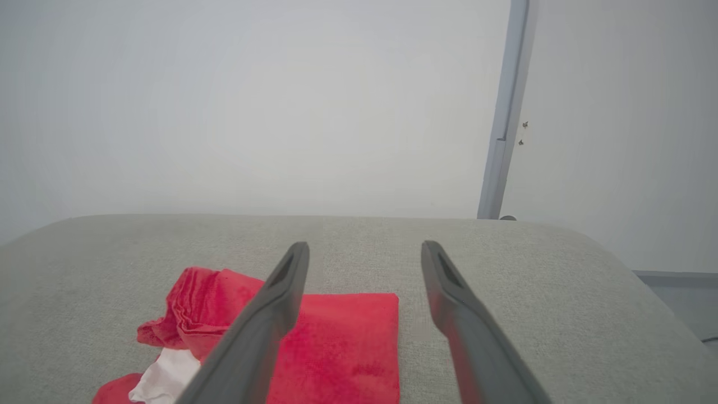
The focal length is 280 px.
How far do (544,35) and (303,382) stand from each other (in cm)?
68.4

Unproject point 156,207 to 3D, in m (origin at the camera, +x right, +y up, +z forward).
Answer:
(-0.550, -0.021, 0.747)

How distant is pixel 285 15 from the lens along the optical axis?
0.535m

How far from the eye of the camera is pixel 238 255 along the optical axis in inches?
15.45

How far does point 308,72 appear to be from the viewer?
57.9cm

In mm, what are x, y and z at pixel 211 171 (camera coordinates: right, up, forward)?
(-367, 70, 692)

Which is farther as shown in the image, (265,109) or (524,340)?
(265,109)

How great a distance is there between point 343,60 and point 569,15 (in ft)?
1.433

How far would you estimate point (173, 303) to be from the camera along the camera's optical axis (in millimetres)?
249

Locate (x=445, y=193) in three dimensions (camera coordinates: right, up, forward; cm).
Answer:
(20.9, 1.4, 66.3)

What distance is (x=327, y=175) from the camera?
26.47 inches

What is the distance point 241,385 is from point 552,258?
1.396ft

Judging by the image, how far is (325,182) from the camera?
2.228 feet

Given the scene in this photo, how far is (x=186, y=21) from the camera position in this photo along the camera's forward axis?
545 millimetres

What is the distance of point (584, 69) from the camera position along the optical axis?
539mm

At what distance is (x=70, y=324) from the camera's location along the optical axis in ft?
0.961

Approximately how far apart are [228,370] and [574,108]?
0.739 m

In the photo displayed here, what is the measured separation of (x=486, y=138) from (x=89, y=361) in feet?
2.315

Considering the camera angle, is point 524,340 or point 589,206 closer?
point 524,340

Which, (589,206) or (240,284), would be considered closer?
(240,284)

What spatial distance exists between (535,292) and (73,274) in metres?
0.608
